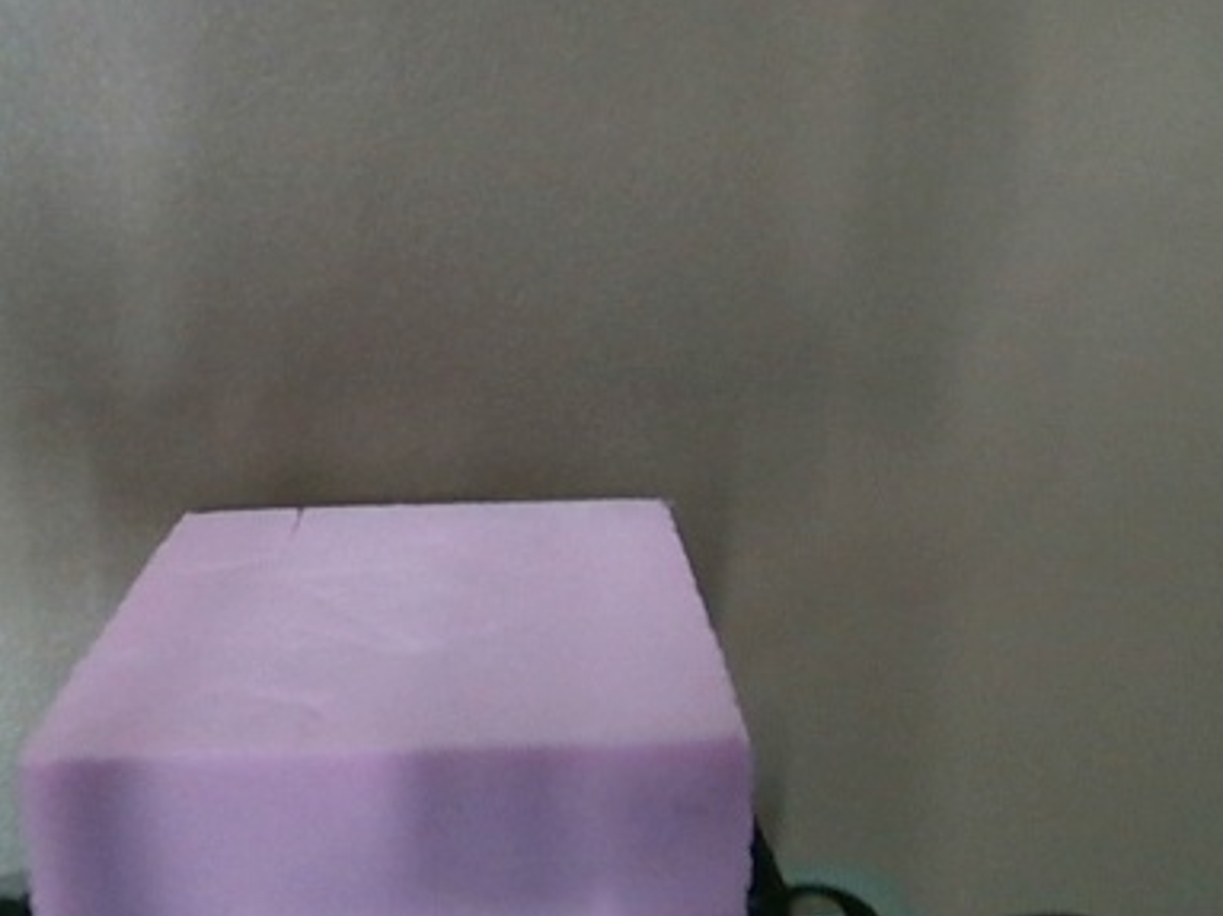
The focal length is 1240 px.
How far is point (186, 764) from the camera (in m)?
0.104
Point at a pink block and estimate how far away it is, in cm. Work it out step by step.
Position in the image: (387, 783)
Edge pixels: (23, 797), (748, 797)
Size in pixels = 748 - 23 = 725 px
Actual size ≈ 6.2 cm
Distance from the camera = focal length * actual size / size in pixels = 1240 * 6.2 / 725 = 10.6 cm
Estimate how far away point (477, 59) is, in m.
0.162
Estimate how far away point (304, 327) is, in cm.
16.5
